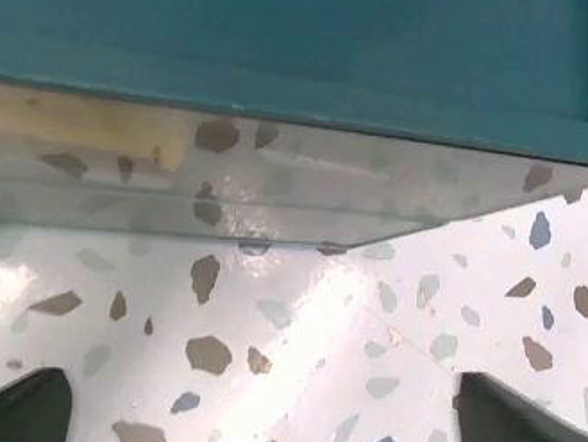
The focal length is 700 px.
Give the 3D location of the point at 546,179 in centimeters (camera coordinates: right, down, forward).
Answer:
(5.7, -0.9, 15.8)

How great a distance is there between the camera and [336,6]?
13.1 cm

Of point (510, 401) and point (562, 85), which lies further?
point (562, 85)

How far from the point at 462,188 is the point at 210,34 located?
0.080 metres

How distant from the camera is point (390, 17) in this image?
13.5 cm

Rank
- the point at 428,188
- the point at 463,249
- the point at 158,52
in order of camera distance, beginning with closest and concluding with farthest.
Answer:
the point at 158,52
the point at 428,188
the point at 463,249

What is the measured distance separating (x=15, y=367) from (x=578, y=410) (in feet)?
0.843

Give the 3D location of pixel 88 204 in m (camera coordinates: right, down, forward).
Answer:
(-0.061, -0.005, 0.210)

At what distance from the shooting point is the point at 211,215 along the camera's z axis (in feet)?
0.746

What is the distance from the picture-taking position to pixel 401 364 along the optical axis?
303mm

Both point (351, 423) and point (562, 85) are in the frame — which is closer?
point (562, 85)

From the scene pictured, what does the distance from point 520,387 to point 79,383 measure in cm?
19.9

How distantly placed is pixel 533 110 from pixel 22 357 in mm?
196

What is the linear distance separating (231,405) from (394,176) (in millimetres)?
147

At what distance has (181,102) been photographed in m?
0.117

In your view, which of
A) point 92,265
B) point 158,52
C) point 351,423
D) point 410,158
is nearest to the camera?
point 158,52

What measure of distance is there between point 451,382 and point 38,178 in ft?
0.681

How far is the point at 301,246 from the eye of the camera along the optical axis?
295mm

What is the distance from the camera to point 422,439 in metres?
0.300

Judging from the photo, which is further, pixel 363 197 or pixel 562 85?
pixel 363 197

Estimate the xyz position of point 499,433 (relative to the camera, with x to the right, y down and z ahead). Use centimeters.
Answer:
(3.5, 3.7, 11.7)

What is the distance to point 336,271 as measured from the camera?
0.979ft

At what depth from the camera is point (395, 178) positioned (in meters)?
0.165
